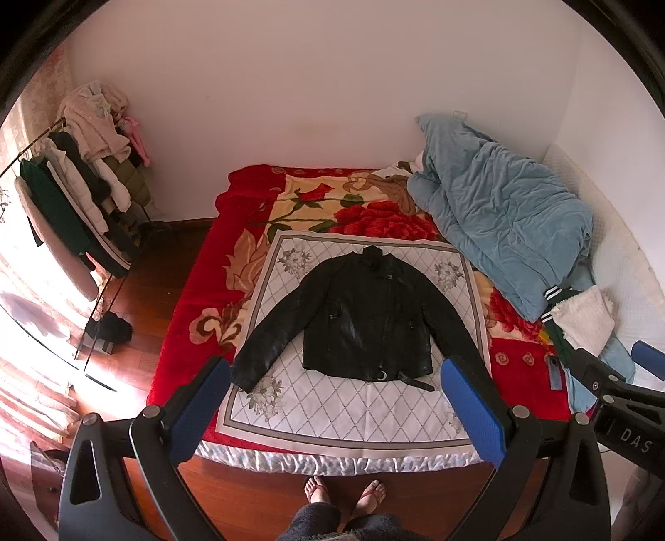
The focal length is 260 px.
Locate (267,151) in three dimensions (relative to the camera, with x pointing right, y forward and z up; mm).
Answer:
(-434, 1408, 814)

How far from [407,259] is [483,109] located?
1087 millimetres

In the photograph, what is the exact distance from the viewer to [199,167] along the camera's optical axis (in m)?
1.465

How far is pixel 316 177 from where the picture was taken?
1.418 meters

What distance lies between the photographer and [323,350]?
2.591ft

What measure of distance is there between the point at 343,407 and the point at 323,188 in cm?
110.7

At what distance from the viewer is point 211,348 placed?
0.784 m

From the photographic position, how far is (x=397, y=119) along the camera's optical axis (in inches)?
47.87

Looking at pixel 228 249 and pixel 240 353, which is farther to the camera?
pixel 228 249

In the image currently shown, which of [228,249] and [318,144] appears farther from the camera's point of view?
[318,144]

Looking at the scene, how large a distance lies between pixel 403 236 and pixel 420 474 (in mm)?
1150

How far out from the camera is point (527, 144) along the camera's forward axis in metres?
1.163

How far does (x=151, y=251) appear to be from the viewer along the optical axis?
67.62 inches

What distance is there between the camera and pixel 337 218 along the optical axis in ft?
3.909

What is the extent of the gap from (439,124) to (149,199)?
1861 millimetres

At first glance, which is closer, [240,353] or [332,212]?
[240,353]

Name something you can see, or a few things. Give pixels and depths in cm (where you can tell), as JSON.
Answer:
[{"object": "jacket", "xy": [365, 321], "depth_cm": 85.1}, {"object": "red floral blanket", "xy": [198, 291], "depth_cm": 91.6}, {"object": "clothes rack", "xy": [79, 199]}, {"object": "white diamond-patterned cloth", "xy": [333, 407], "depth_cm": 67.8}, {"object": "rumpled blue duvet", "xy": [499, 216], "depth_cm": 99.6}, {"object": "wooden floor", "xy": [174, 258], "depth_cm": 167.3}]

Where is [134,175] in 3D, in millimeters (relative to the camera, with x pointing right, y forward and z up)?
(-1256, 1114, 660)
